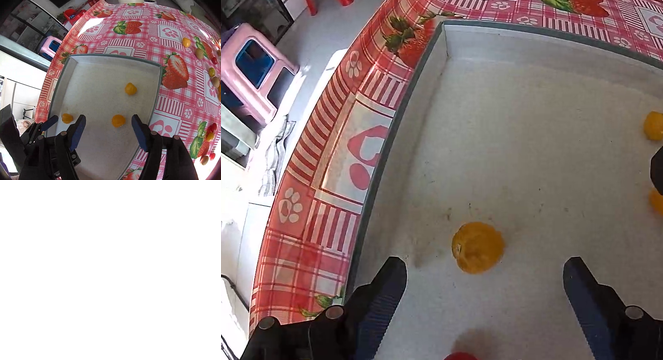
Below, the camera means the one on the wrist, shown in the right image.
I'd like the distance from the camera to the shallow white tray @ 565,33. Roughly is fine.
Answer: That's 14 centimeters.
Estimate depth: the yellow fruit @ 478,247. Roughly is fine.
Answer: Looks like 11 centimeters.
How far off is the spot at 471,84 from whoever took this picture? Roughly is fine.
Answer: About 17 centimeters from the camera.
